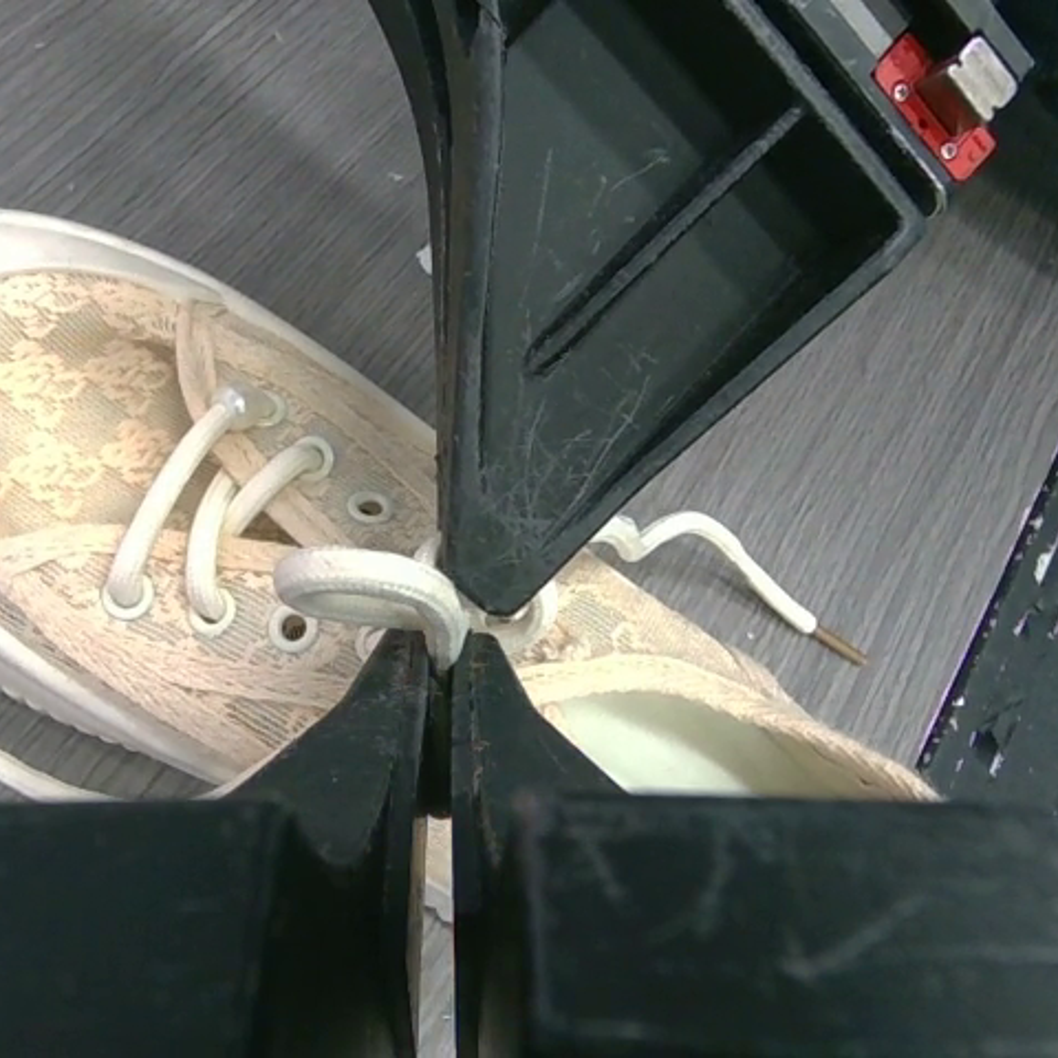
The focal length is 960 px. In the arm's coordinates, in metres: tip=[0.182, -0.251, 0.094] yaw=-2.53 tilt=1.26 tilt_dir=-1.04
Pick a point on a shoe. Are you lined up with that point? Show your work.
Shoe: pixel (58, 435)
Where the gripper would land, going straight down: (356, 733)
Gap right in the picture ≈ -0.068 m
Gap up in the picture ≈ 0.049 m
Picture right, in the arm's axes = (cos(yaw), sin(yaw)) = (cos(-2.53), sin(-2.53)) = (-0.819, -0.574)
Picture up, in the arm's axes = (-sin(yaw), cos(yaw)) = (0.574, -0.819)
Move = gap right · picture right + gap up · picture up = -0.068 · (-0.819, -0.574) + 0.049 · (0.574, -0.819) = (0.084, -0.001) m
New position = tip + move = (0.182, -0.251) + (0.084, -0.001) = (0.266, -0.252) m
Distance to move = √(0.084² + (-0.001)²) = 0.084 m
Lined up (within 0.02 m)? 0.084 ≥ 0.02, so no
